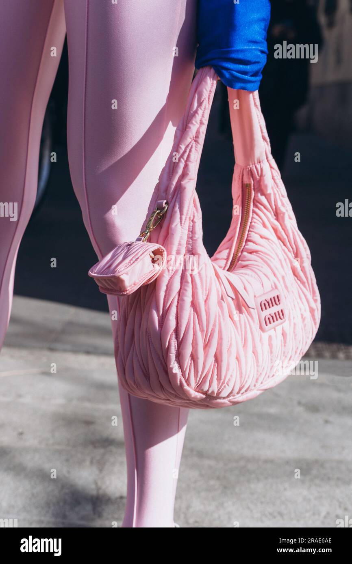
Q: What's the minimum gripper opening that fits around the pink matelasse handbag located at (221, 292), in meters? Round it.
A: 0.30 m
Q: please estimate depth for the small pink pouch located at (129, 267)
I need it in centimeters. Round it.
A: 119 cm
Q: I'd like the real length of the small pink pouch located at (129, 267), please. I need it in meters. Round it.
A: 0.10 m
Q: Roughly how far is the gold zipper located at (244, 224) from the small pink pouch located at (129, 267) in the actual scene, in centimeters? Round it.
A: 32 cm
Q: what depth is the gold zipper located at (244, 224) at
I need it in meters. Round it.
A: 1.46 m
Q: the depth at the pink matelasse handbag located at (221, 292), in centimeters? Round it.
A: 131 cm
